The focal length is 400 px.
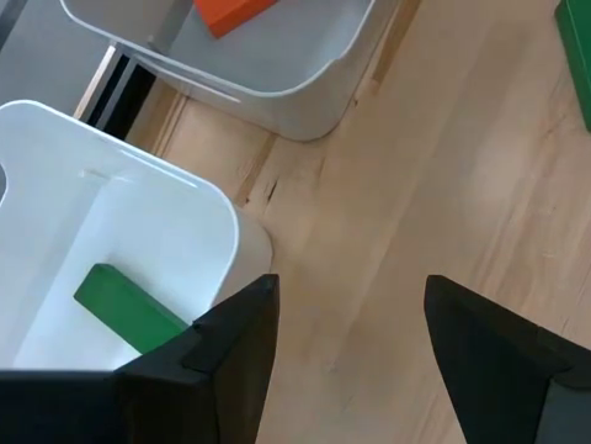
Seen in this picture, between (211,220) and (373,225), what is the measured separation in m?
0.096

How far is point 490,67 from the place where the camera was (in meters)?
0.217

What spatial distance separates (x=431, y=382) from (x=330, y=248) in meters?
0.088

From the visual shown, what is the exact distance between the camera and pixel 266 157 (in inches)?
9.52

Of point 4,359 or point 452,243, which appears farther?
point 4,359

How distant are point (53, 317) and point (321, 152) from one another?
0.195m

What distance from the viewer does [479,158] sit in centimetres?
21.1

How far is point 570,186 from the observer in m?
0.199

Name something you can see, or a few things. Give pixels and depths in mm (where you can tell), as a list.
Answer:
- green block [128,313]: 233 mm
- white tray [148,222]: 251 mm
- gray tray [283,74]: 245 mm
- red block [234,12]

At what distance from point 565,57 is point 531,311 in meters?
0.140

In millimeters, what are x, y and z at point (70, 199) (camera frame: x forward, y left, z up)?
(246, 134, 14)

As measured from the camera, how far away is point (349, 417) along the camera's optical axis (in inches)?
8.13

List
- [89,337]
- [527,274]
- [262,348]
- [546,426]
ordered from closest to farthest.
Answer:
[546,426]
[262,348]
[527,274]
[89,337]

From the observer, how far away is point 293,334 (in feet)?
0.721

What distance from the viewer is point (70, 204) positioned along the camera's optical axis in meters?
0.248

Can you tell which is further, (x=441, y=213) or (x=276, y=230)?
(x=276, y=230)

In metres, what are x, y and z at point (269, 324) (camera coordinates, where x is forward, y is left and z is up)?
(0.087, 0.006, -0.022)

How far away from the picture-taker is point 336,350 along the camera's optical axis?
0.699 feet
